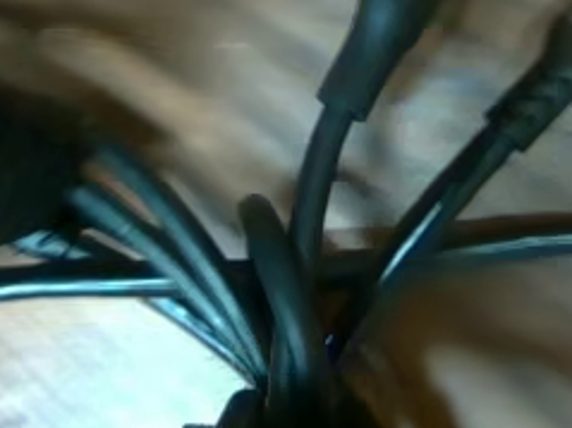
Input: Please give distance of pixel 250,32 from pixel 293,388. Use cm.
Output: Approximately 5.4 centimetres.
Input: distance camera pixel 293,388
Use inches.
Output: Approximately 3.5 inches.
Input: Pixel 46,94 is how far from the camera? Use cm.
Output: Approximately 12.7 centimetres.
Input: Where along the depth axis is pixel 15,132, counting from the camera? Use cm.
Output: Approximately 8.9 centimetres.
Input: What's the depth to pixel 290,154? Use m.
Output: Approximately 0.117 metres.
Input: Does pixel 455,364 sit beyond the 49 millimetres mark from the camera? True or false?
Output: True.
